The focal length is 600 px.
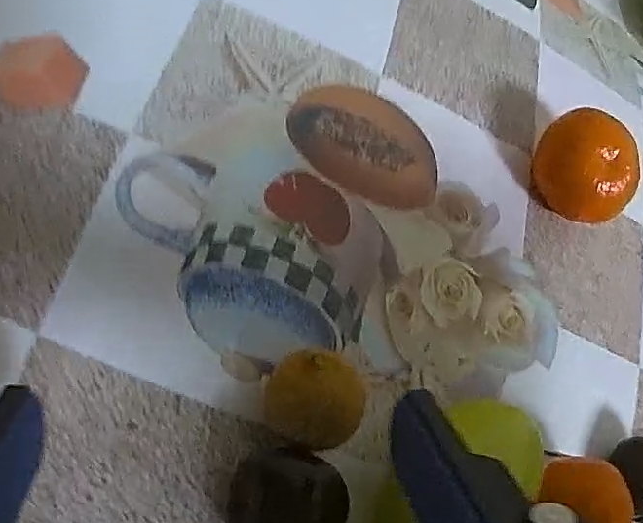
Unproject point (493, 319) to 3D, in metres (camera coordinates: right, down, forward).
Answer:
(0.056, 0.019, 0.188)

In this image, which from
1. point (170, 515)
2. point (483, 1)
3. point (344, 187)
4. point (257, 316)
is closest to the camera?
point (170, 515)

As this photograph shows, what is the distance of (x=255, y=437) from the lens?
150 mm

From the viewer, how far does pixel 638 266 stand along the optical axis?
22.5cm

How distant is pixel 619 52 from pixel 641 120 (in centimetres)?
4.1

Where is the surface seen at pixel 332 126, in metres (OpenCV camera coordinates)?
(0.004, -0.043, 0.188)

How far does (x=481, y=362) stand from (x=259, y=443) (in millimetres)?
75

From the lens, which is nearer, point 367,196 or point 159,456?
point 159,456

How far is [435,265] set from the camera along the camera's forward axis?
0.186 meters

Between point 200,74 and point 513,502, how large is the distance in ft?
0.482

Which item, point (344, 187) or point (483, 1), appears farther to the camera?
point (483, 1)

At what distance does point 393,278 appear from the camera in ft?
0.585

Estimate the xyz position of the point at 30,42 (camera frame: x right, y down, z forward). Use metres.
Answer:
(-0.087, -0.067, 0.158)

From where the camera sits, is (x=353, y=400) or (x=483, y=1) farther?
(x=483, y=1)

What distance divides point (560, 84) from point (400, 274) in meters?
0.129

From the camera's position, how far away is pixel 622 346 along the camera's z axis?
0.208 m

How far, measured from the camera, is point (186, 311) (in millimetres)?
153

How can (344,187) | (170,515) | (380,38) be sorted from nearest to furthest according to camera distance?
(170,515), (344,187), (380,38)

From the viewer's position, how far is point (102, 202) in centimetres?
15.3

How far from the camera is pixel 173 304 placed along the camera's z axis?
0.152 metres

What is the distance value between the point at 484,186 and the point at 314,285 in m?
0.077

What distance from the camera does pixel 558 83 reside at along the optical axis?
0.238 m

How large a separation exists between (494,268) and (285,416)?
0.094m
